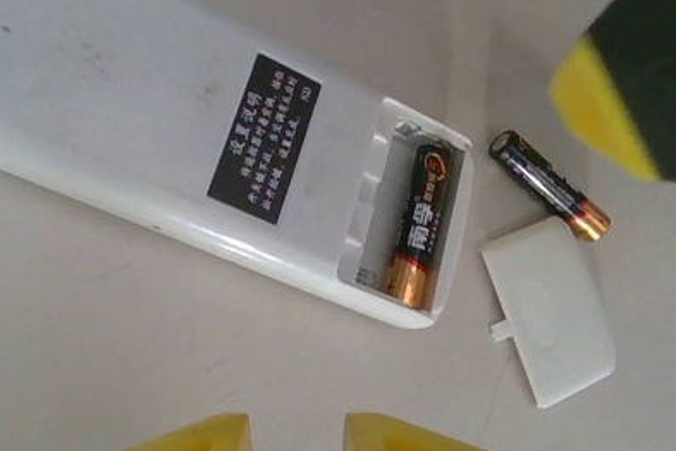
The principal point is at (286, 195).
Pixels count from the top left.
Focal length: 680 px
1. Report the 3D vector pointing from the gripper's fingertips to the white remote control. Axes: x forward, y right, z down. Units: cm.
(4.8, -3.4, -5.2)
